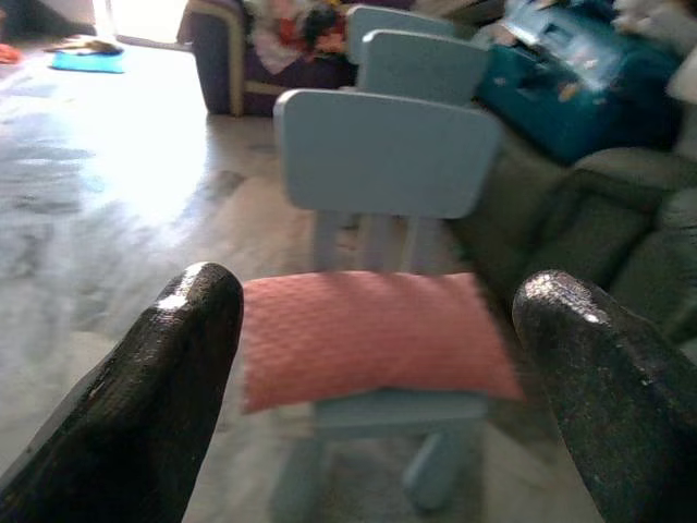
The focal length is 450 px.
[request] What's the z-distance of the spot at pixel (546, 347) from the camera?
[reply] 0.090 m
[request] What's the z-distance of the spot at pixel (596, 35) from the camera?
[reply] 1.016 m
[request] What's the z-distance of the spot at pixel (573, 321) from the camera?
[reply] 0.082 m
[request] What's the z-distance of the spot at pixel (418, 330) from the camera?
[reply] 0.650 m
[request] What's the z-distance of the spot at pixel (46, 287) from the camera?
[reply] 1.060 m
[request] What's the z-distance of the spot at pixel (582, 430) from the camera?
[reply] 0.078 m
